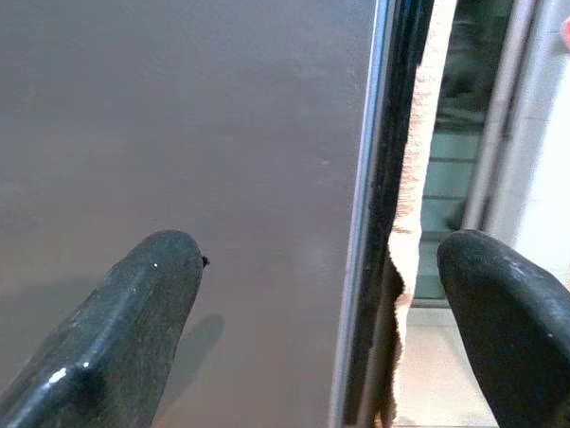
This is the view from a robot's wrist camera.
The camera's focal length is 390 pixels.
From where the picture was taken, the spot at pixel (x=166, y=259) is about 8 cm away.
From where the picture was taken, the spot at pixel (x=203, y=139) is about 17 cm away.
From where the picture was taken, the spot at pixel (x=97, y=313) is about 6 cm away.
From where the picture was taken, the spot at pixel (x=347, y=99) is about 17 cm away.
From where the picture was taken, the spot at pixel (x=368, y=162) is about 18 cm away.
From where the picture was taken, the spot at pixel (x=356, y=90) is about 17 cm away.
As the crow flies, the spot at pixel (x=368, y=162) to the spot at pixel (x=356, y=90) is 4 cm.
The estimated depth of the spot at pixel (x=540, y=36) from the camera is 113 cm.
